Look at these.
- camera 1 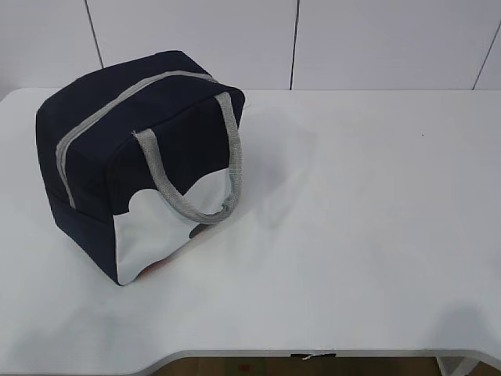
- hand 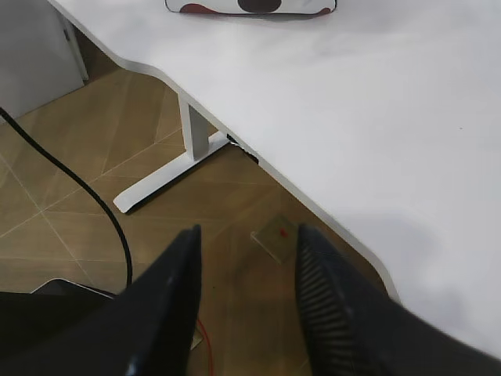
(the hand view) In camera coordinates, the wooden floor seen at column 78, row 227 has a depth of 1.178 metres.
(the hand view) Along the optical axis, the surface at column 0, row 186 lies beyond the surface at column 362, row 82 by 0.801 metres.
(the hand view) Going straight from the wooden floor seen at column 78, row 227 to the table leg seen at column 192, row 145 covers 0.427 metres.
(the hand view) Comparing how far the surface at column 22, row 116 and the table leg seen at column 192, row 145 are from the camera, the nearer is the table leg seen at column 192, row 145.
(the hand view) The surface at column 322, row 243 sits 0.105 metres from the camera.
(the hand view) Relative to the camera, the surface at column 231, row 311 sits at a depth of 1.042 metres.
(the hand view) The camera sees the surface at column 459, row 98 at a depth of 0.443 metres.
